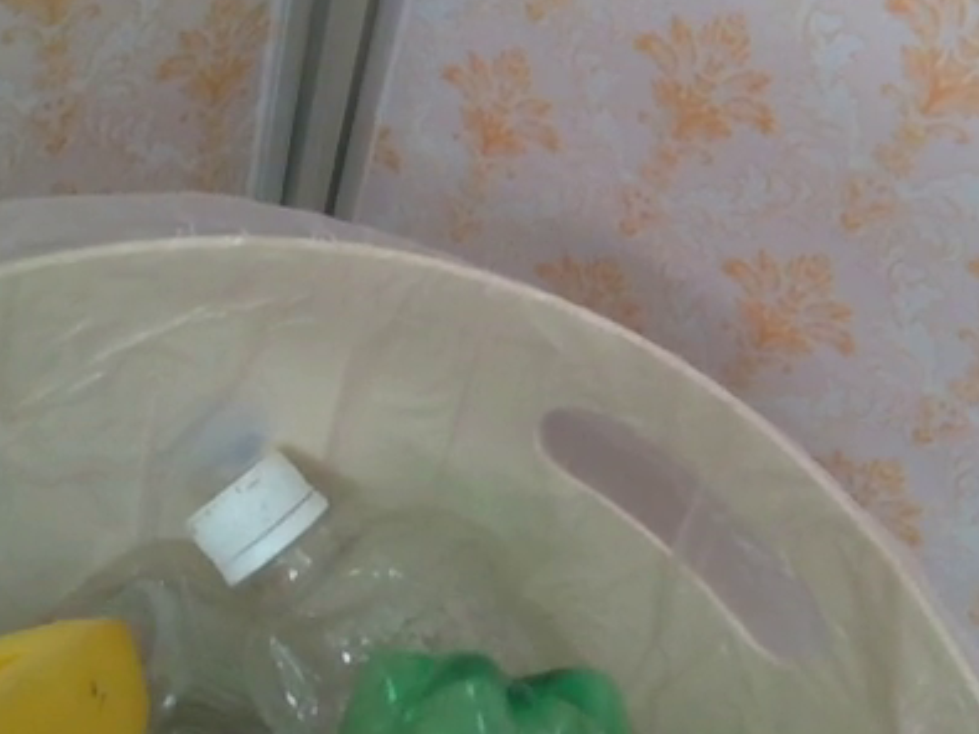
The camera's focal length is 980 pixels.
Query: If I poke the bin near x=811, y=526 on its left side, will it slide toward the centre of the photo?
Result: no
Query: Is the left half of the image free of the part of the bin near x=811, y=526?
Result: yes
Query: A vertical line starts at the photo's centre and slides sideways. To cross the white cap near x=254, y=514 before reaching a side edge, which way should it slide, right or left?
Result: left
